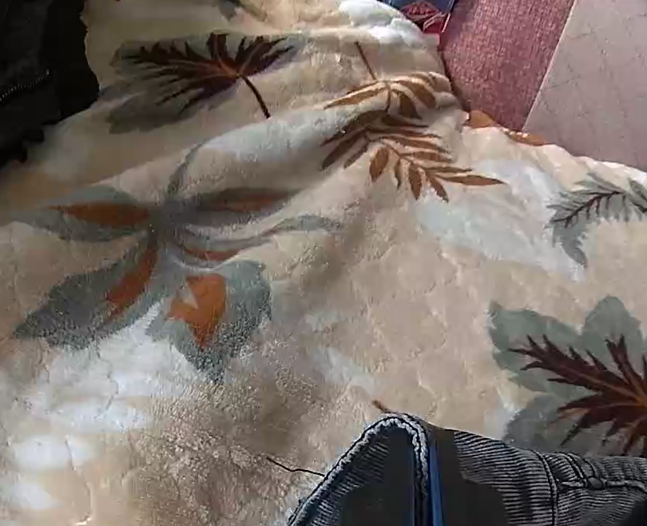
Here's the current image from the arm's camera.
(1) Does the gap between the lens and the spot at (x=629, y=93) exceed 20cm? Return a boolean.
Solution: true
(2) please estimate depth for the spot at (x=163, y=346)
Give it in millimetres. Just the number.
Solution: 188
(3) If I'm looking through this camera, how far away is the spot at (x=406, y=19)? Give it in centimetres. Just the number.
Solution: 38.5
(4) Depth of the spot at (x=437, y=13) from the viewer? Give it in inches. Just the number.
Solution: 15.8
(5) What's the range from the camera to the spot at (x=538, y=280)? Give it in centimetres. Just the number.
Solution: 27.2
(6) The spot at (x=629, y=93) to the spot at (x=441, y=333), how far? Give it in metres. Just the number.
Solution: 0.301
